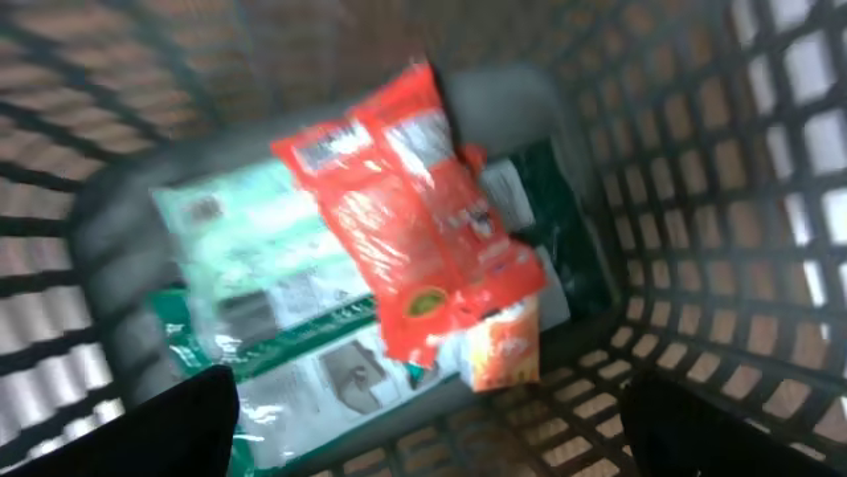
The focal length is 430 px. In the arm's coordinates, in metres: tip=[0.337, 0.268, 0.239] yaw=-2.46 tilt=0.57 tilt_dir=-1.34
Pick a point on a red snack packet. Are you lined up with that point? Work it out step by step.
Red snack packet: at (399, 225)
Going straight down, the gripper lands at: (346, 302)
Offset right in the picture ~ 0.027 m
Offset up in the picture ~ 0.049 m
Picture right, in the arm's axes = (cos(yaw), sin(yaw)) = (cos(-2.46), sin(-2.46)) = (-0.777, -0.630)
Picture up, in the arm's axes = (-sin(yaw), cos(yaw)) = (0.630, -0.777)
Move = offset right * picture right + offset up * picture up = 0.027 * (-0.777, -0.630) + 0.049 * (0.630, -0.777) = (0.010, -0.055) m
Target = tip + move = (0.337, 0.268) + (0.010, -0.055) = (0.347, 0.213) m
Distance to move = sqrt(0.010**2 + (-0.055)**2) = 0.056 m
Lined up (within 0.02 m)? 0.056 >= 0.02, so no
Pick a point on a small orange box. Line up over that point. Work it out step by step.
Small orange box: at (502, 347)
Going straight down, the gripper lands at: (346, 302)
Offset right in the picture ~ 0.101 m
Offset up in the picture ~ -0.029 m
Picture right, in the arm's axes = (cos(yaw), sin(yaw)) = (cos(-2.46), sin(-2.46)) = (-0.777, -0.630)
Picture up, in the arm's axes = (-sin(yaw), cos(yaw)) = (0.630, -0.777)
Move = offset right * picture right + offset up * picture up = 0.101 * (-0.777, -0.630) + (-0.029) * (0.630, -0.777) = (-0.097, -0.041) m
Target = tip + move = (0.337, 0.268) + (-0.097, -0.041) = (0.240, 0.227) m
Distance to move = sqrt((-0.097)**2 + (-0.041)**2) = 0.105 m
Lined up before moving (within 0.02 m)? 0.105 >= 0.02, so no
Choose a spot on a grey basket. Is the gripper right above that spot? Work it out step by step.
Grey basket: at (741, 199)
Going straight down, the gripper lands at: (346, 302)
Offset right in the picture ~ 0.205 m
Offset up in the picture ~ 0.063 m
Picture right, in the arm's axes = (cos(yaw), sin(yaw)) = (cos(-2.46), sin(-2.46)) = (-0.777, -0.630)
Picture up, in the arm's axes = (-sin(yaw), cos(yaw)) = (0.630, -0.777)
Move = offset right * picture right + offset up * picture up = 0.205 * (-0.777, -0.630) + 0.063 * (0.630, -0.777) = (-0.120, -0.178) m
Target = tip + move = (0.337, 0.268) + (-0.120, -0.178) = (0.217, 0.090) m
Distance to move = sqrt((-0.120)**2 + (-0.178)**2) = 0.215 m
Lined up (within 0.02 m)? 0.215 >= 0.02, so no
